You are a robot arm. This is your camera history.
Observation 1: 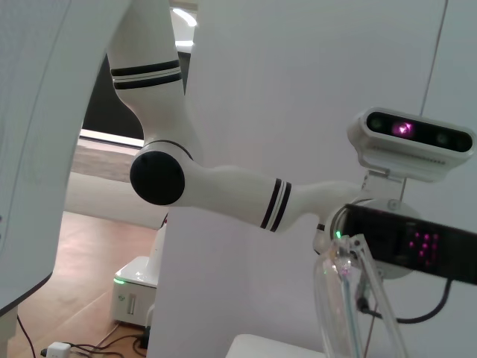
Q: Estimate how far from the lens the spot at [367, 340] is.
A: About 33.6 inches
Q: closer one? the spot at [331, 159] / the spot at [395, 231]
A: The spot at [395, 231]
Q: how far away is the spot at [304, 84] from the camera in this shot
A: About 32.6 inches
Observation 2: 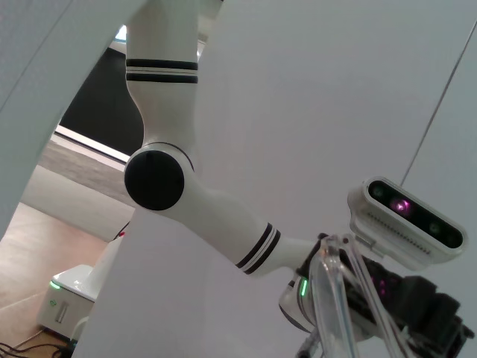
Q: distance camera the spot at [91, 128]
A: About 212.2 inches
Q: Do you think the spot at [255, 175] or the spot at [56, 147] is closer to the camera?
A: The spot at [255, 175]
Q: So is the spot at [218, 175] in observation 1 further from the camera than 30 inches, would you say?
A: No
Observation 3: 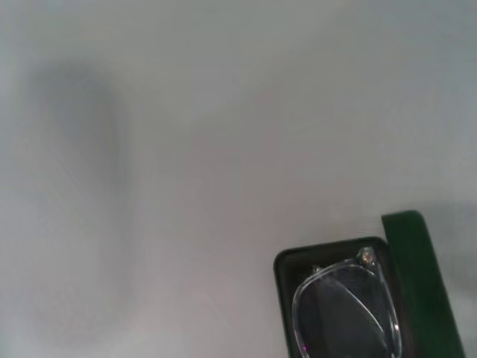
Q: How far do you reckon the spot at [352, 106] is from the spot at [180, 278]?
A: About 6.1 inches
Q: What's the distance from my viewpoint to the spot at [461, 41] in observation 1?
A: About 30.4 inches
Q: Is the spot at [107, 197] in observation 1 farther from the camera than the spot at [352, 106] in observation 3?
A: Yes
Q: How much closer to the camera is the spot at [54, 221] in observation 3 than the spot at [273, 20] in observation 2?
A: 22.3 inches
